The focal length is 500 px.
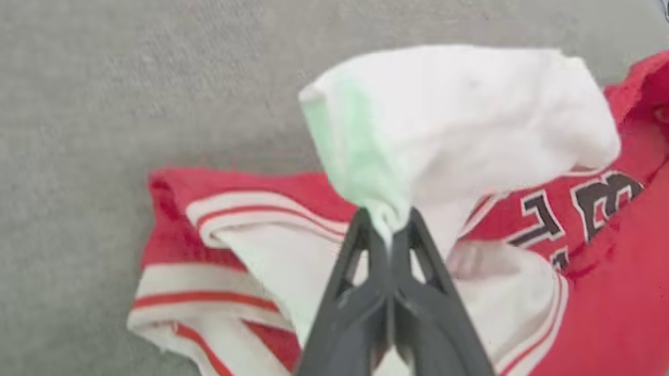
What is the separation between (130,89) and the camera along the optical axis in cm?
22.8

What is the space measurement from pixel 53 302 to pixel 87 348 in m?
0.02

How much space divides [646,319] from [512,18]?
0.23m

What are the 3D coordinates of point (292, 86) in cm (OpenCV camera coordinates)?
(-2.1, -5.3, 25.5)

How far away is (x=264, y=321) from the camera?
0.19 metres

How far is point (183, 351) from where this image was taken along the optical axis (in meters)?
0.18

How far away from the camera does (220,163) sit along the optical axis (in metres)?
0.22

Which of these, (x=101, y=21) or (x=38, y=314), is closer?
(x=38, y=314)

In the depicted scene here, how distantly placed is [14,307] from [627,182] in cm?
32.7

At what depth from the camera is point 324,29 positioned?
0.29m

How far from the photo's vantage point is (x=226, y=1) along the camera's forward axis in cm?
27.6

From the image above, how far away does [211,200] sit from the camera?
19.0 cm

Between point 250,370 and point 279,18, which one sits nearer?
point 250,370

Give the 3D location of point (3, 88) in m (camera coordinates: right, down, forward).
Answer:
(-0.133, -0.041, 0.212)

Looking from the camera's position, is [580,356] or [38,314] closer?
[38,314]

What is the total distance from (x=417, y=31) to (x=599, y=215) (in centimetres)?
16.0

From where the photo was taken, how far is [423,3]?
1.092 ft

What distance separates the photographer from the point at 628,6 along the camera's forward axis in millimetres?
465

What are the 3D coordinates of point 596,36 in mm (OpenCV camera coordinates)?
(223, -129, 395)

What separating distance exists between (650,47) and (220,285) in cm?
44.4

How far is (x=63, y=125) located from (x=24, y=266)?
0.194 ft
